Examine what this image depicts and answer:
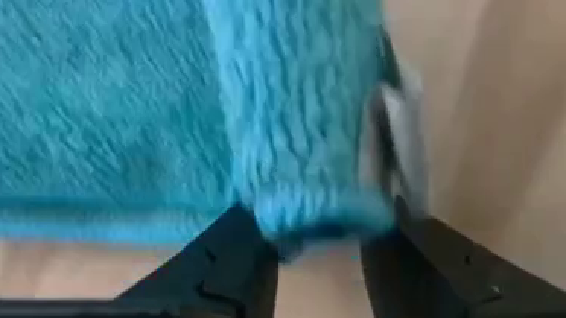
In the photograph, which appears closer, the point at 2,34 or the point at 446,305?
the point at 446,305

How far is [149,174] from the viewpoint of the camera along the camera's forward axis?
116mm

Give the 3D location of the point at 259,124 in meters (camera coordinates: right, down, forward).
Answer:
(-0.004, -0.006, 0.087)

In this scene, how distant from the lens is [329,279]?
0.374 ft

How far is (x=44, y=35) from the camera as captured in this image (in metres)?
0.122

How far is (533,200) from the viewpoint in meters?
0.107

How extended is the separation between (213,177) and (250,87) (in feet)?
0.107

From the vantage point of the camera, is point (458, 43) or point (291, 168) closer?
point (291, 168)

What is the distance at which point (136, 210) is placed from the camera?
0.389 ft

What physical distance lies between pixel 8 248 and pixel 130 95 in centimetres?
5.1

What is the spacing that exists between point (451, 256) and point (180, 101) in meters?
0.070

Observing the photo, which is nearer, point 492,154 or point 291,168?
point 291,168

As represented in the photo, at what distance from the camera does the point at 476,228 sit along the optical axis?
0.109 meters

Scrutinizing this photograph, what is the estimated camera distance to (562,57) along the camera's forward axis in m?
0.106

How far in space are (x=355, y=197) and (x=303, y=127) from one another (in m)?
0.015

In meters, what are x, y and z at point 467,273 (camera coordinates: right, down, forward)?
(0.025, 0.015, 0.068)

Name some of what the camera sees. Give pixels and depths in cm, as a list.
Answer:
- teal towel [20,40]: 12.2 cm

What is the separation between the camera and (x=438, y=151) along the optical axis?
110 mm
